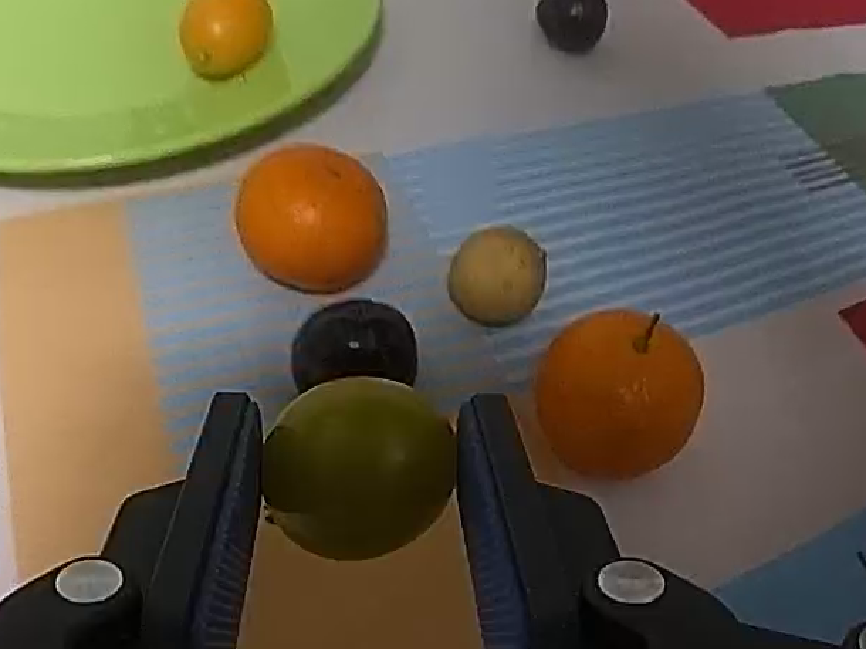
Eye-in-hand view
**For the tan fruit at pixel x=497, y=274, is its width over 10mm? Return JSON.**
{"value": true}

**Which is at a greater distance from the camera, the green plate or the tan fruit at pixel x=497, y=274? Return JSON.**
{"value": "green plate"}

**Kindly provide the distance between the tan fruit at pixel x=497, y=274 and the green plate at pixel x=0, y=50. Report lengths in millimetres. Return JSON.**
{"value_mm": 216}

